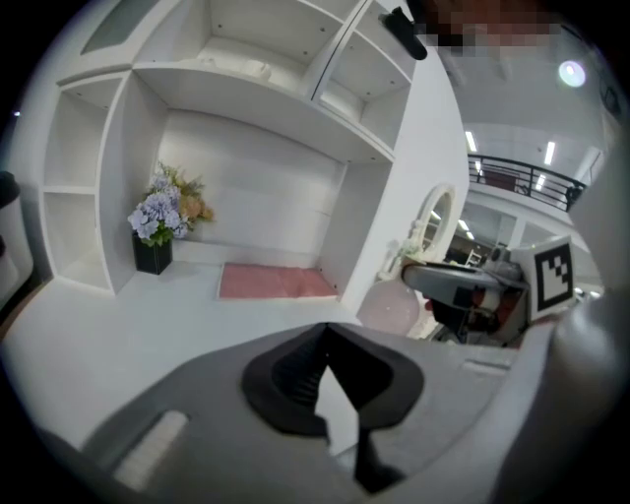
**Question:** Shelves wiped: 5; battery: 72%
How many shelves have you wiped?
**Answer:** I have wiped 5 shelves.

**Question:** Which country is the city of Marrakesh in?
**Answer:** Morocco

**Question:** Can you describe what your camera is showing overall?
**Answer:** A white desk with built-in shelves fills much of the view, with a dark pot of flowers and a flat pink item resting on it. A gripper with black fingertips is in the foreground. To the right there is an oval mirror, another piece of robotic equipment with a black-and-white marker, and a bright indoor space with a railing above.

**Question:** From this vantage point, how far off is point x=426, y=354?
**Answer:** Roughly 5.2cm.

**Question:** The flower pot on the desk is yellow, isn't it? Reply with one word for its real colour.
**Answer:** Black

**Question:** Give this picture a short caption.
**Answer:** Robot gripper facing a white desk

